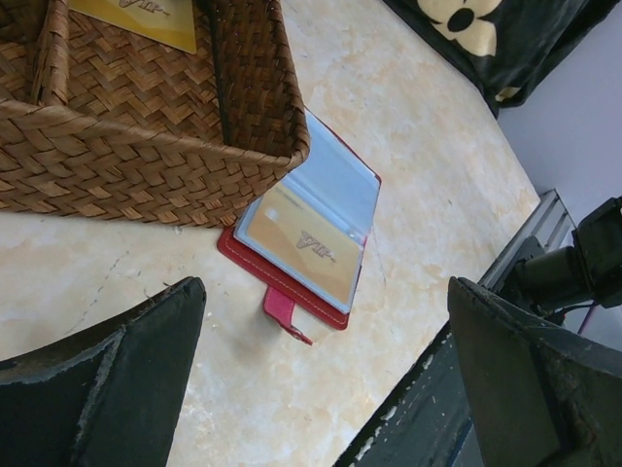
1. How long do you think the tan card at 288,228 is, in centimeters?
8.8 cm
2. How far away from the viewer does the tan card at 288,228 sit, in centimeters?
27.7 cm
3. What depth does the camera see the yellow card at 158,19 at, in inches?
11.1 in
